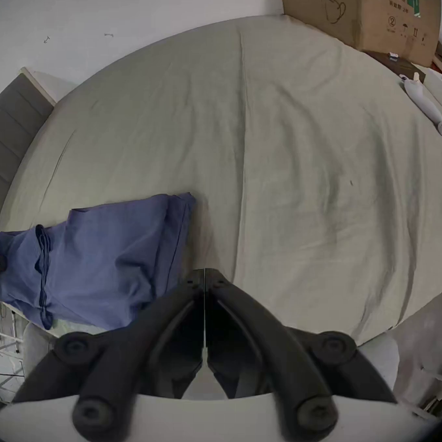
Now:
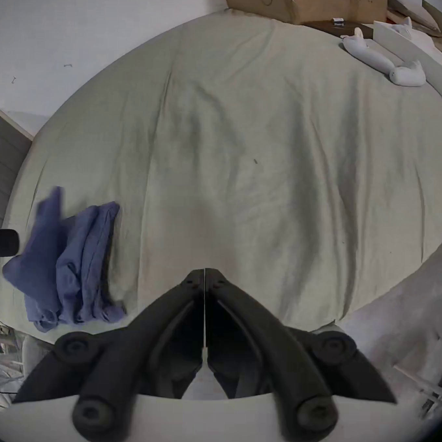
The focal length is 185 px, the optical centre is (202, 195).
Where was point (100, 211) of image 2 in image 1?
[172, 202]
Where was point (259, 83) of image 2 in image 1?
[343, 105]
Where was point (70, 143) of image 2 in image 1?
[112, 116]
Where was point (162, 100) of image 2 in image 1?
[240, 93]
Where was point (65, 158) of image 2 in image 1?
[104, 130]
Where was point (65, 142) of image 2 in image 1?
[103, 114]
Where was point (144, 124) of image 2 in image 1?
[222, 113]
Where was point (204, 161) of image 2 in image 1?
[304, 172]
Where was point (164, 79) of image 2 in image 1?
[236, 72]
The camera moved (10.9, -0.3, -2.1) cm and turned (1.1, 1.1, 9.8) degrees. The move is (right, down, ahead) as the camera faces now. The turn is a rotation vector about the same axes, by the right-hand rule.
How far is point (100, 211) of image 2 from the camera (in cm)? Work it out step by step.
Match in image 1: (172, 202)
Lens distortion: too large to triangulate
Depth by eye ~ 22.8 cm
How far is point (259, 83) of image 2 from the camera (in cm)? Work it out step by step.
Match in image 1: (343, 105)
Lens distortion: too large to triangulate
Depth by eye ~ 25.6 cm
